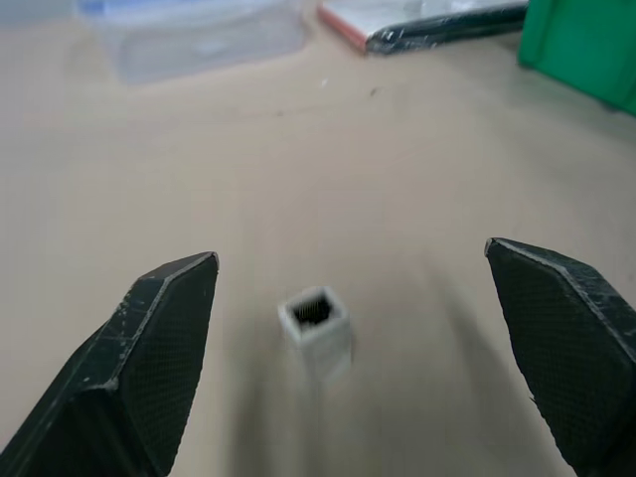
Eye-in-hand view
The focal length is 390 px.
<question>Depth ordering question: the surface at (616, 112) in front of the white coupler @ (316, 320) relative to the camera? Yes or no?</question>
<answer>No</answer>
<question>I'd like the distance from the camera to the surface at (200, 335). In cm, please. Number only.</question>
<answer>8.7</answer>
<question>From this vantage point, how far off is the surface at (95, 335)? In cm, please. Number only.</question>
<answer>6.6</answer>
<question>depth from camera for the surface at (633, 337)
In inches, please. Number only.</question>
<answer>2.3</answer>
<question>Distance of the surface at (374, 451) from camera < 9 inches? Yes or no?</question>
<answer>Yes</answer>
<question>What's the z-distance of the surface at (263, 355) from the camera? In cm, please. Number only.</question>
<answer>14.8</answer>
